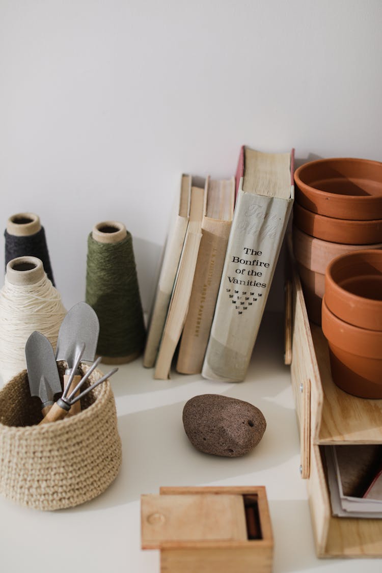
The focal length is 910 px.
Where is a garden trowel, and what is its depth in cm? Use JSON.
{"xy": [75, 342], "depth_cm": 94.8}
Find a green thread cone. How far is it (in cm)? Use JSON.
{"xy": [115, 297], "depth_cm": 104.7}
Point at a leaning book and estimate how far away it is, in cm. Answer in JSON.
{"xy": [249, 260], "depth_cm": 97.9}
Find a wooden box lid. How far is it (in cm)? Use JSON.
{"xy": [192, 518], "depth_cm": 81.9}
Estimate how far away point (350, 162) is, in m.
1.019
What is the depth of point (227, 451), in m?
0.925
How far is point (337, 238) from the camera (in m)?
0.968
